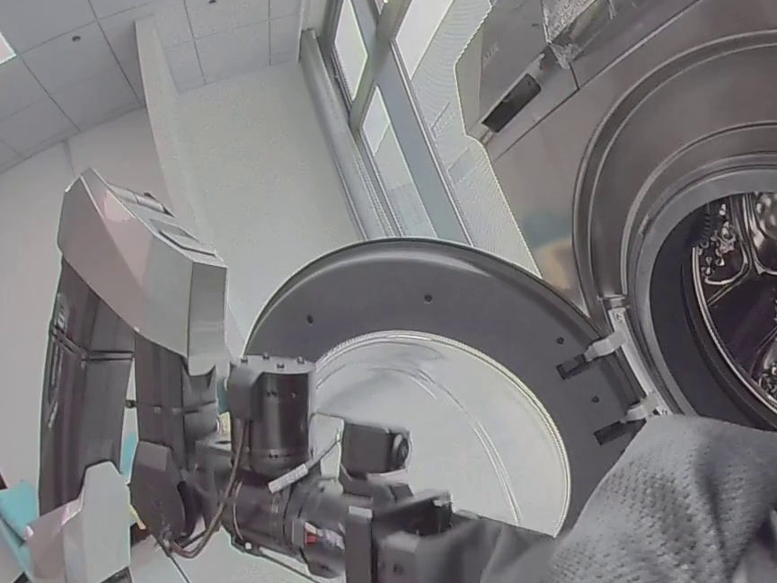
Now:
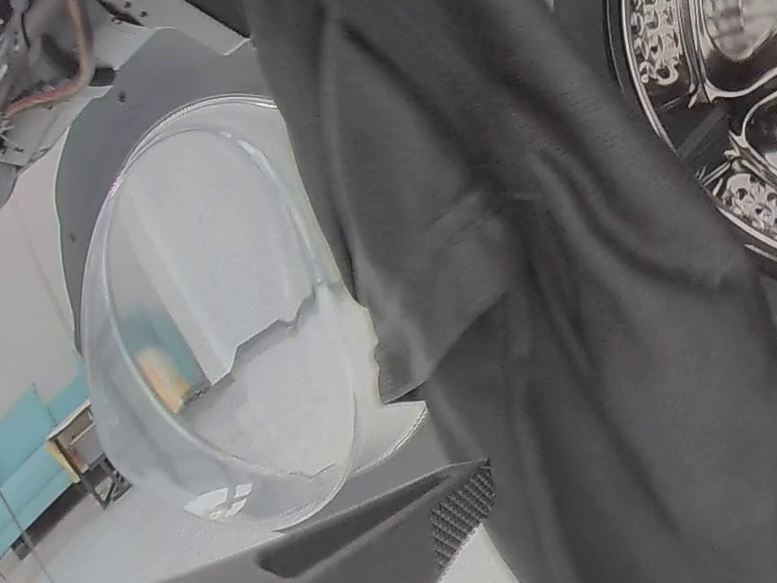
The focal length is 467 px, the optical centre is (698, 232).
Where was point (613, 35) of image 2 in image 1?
[687, 290]
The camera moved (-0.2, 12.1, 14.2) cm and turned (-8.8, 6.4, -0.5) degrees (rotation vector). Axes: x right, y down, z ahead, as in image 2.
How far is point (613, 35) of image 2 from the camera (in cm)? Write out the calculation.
In image 1: (687, 290)
Lens distortion: too large to triangulate
Depth by eye ≈ 30.2 cm
